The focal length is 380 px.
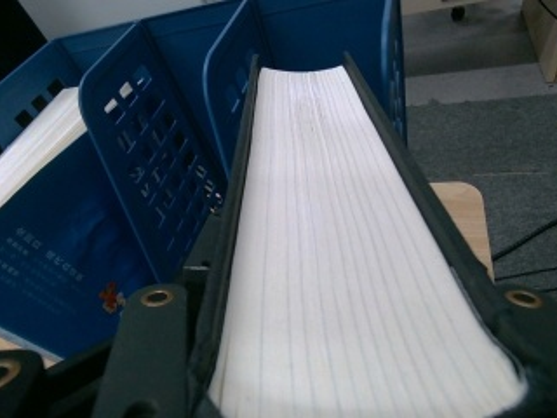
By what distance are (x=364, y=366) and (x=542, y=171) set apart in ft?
4.328

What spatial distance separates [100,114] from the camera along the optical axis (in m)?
0.223

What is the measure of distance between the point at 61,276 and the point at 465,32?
1.927 meters

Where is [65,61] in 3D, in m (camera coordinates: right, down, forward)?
(-0.165, -0.114, 0.292)

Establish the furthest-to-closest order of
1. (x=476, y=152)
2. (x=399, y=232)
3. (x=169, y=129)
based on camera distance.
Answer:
1. (x=476, y=152)
2. (x=169, y=129)
3. (x=399, y=232)

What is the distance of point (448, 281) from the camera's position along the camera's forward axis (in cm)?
7.2

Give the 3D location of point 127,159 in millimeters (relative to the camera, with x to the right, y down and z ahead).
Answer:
(-96, -32, 243)

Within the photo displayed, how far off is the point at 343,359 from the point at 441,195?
15.85 inches

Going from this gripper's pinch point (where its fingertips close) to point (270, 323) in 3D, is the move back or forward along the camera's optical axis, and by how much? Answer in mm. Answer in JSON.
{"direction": "back", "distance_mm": 44}

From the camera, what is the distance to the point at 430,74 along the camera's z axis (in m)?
1.559

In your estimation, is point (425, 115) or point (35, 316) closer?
point (35, 316)

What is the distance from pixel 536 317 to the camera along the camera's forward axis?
0.063 m

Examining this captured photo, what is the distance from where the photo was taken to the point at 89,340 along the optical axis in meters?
0.262

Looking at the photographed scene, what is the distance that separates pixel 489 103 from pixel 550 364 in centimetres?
154.4

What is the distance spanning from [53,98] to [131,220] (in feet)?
0.406

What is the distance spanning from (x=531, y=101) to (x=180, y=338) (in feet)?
5.213

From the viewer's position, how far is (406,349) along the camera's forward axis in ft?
0.205

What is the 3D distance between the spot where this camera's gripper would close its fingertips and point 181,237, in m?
0.202

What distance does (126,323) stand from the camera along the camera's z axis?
0.064 m

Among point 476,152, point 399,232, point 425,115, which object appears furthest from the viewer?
point 425,115

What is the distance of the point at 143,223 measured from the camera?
255 millimetres

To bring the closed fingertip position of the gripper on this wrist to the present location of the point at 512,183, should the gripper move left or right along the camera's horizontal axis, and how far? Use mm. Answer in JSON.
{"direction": "right", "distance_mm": 691}

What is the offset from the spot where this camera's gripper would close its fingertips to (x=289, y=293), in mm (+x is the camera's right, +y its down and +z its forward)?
(-8, 8, -40)

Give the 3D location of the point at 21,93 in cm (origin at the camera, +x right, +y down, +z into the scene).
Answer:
(-17.8, -8.1, 26.2)

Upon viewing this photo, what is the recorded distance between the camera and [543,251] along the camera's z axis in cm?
96.4

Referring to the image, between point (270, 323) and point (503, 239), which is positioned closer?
point (270, 323)

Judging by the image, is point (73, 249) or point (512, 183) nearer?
point (73, 249)
